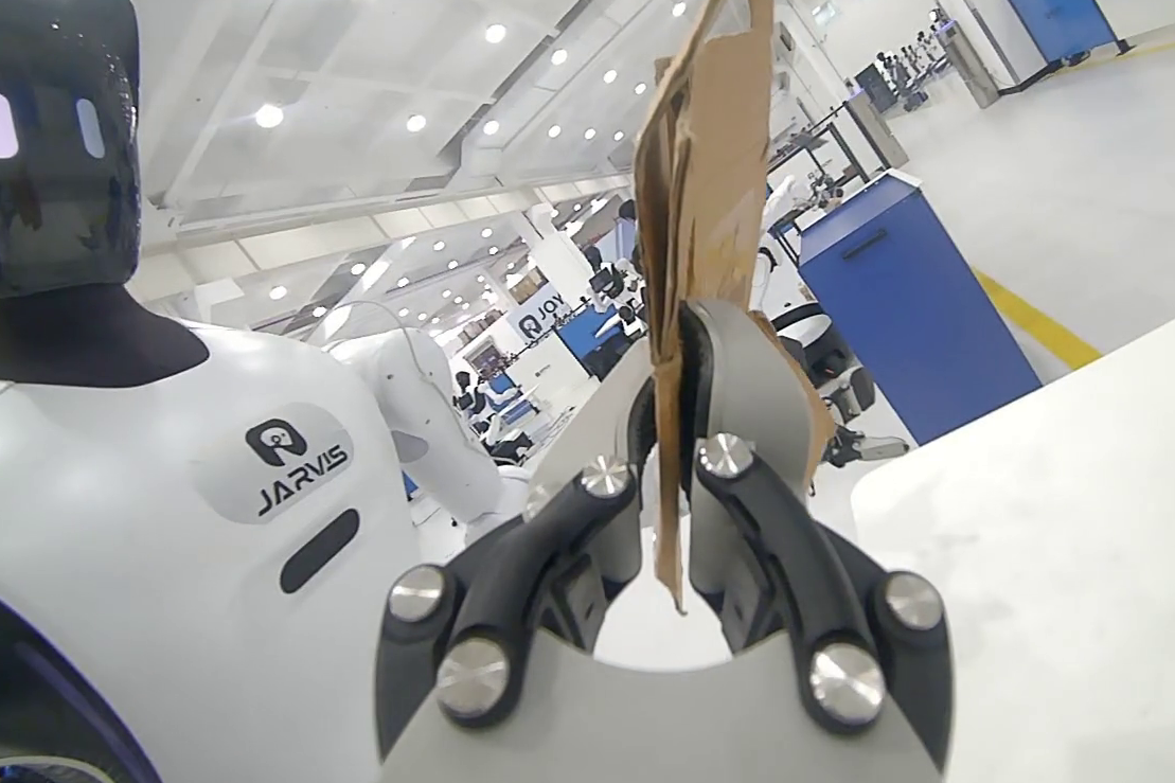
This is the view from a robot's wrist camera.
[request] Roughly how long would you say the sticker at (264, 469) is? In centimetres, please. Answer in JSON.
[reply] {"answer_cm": 9.5}
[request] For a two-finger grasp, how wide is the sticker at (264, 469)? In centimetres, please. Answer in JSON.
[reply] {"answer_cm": 5.7}
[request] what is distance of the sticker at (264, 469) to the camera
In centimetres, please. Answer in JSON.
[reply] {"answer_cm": 29.6}
